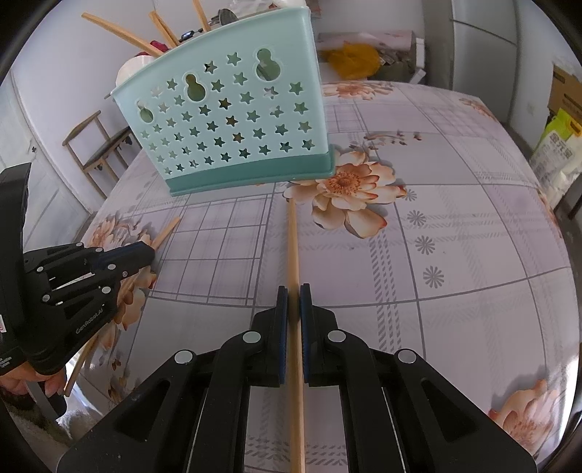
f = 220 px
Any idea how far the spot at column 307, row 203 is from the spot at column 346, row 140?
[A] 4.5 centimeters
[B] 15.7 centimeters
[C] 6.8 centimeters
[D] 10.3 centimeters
[D] 10.3 centimeters
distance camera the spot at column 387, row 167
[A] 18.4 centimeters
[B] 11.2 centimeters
[A] 18.4 centimeters
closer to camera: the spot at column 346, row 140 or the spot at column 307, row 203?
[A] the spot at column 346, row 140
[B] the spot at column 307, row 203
[B] the spot at column 307, row 203
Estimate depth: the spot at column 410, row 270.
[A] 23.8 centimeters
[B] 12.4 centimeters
[B] 12.4 centimeters
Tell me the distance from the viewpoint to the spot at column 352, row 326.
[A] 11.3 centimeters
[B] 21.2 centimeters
[A] 11.3 centimeters
